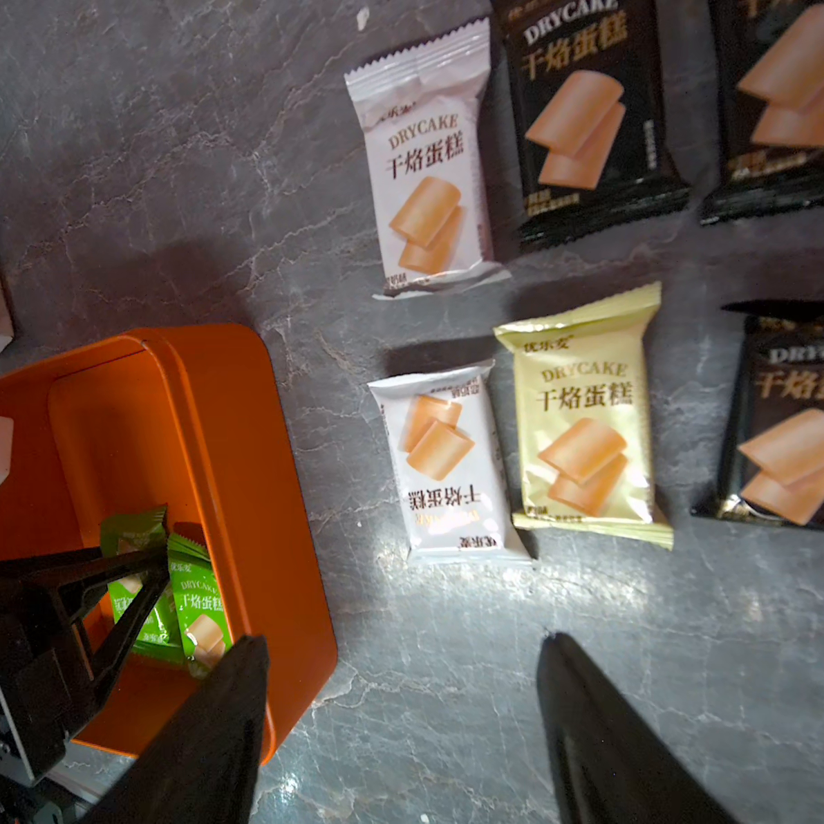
Question: Work out how far left or right the pale yellow packet at pixel (582, 387) is from the claw. Report lengths in mm. Roughly is fine. Just the number. Positive means right.
Answer: 64

Question: Identify whether the end effector should move up or down in the wrist image to point at the pale yellow packet at pixel (582, 387).
Answer: up

Question: In the wrist view, how should the gripper be shifted to sit in line with the white packet at pixel (435, 407) (mm)? Roughly is fine. Just the number. Use signs: + is right and up.
Answer: 14, 2

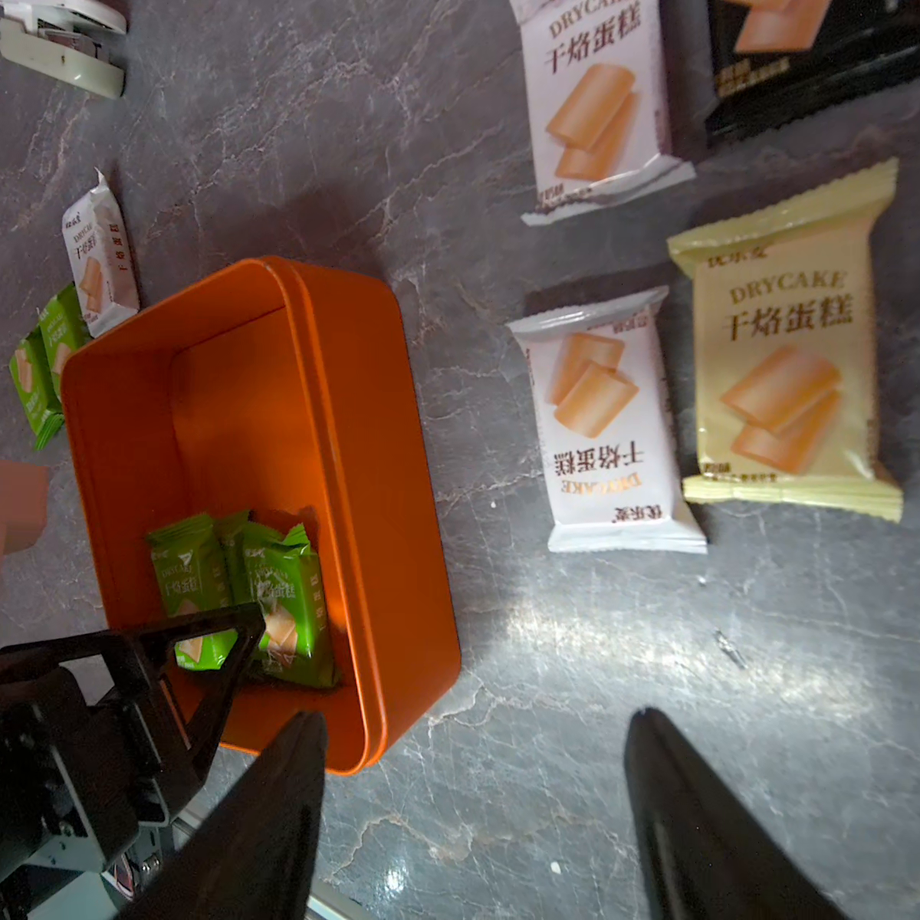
Question: Work out how far left or right the storage box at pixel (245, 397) is from the claw. Report lengths in mm. Roughly is fine. Just the number. Count right as positive.
Answer: -126

Question: Identify whether the end effector should move up or down in the wrist image to point at the white packet at pixel (593, 353).
Answer: up

Question: In the wrist view, how should the gripper be shifted to sit in line with the pale yellow packet at pixel (777, 266) (mm)? Roughly is fine. Just the number. Count right and up as positive.
Answer: 85, 67

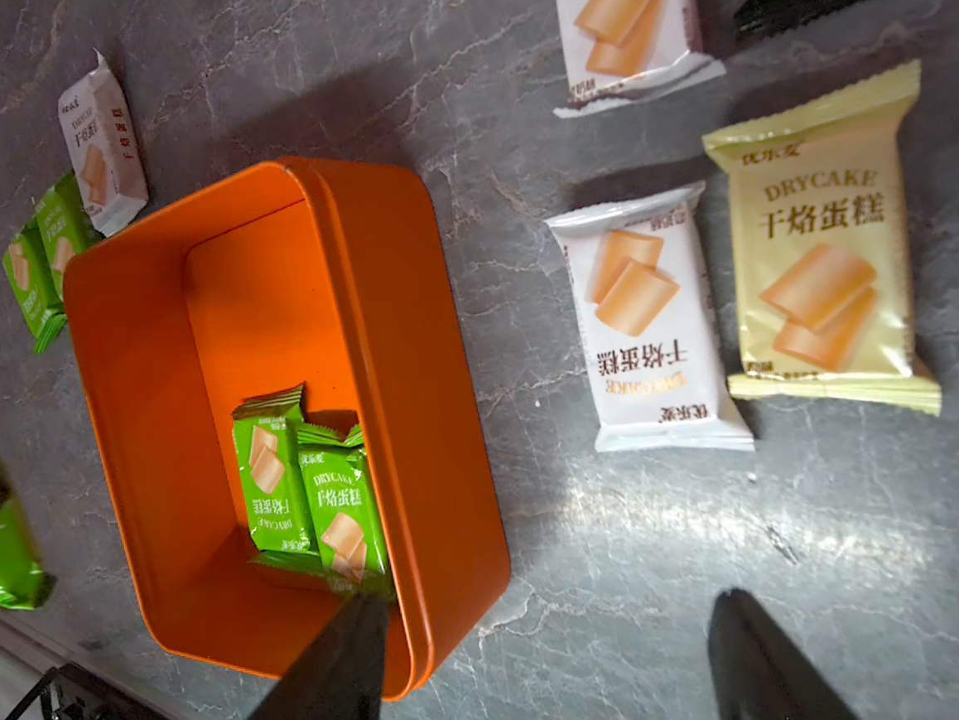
Question: Work out how far left or right the white packet at pixel (630, 246) is from the claw. Report lengths in mm. Roughly is fine. Just the number. Count right as positive.
Answer: 28

Question: Identify whether the end effector should move up or down in the wrist image to point at the white packet at pixel (630, 246).
Answer: up

Question: In the wrist view, how should the gripper be shifted to sit in line with the pale yellow packet at pixel (807, 163) (mm)? Roughly is fine. Just the number. Use signs: + is right and up.
Answer: 73, 53

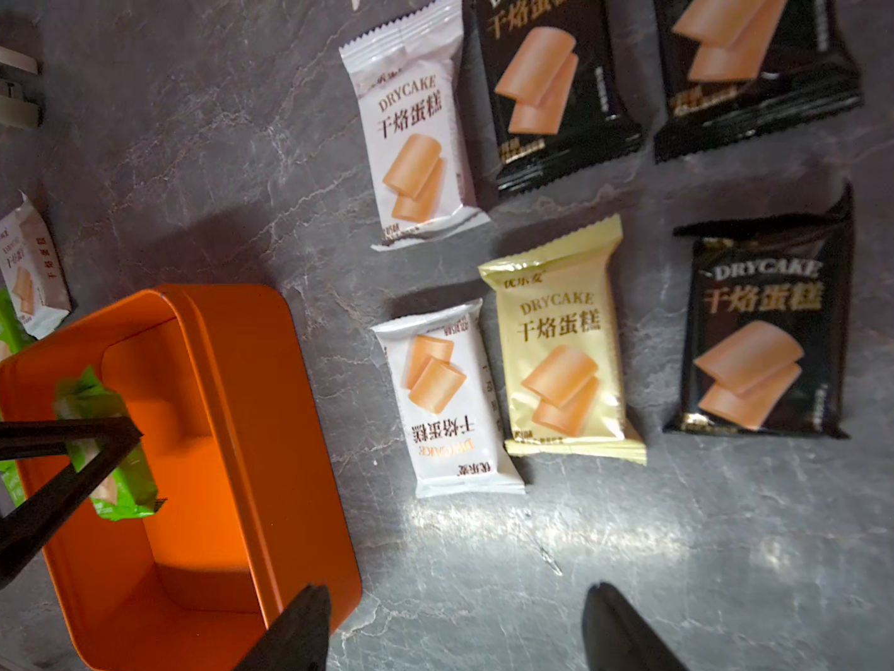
Question: Work out how far left or right the black packet at pixel (771, 266) is from the claw. Report lengths in mm. Roughly is fine. Just the number. Count right as positive.
Answer: 98

Question: Identify whether the end effector should move up or down in the wrist image to point at the pale yellow packet at pixel (549, 285).
Answer: up

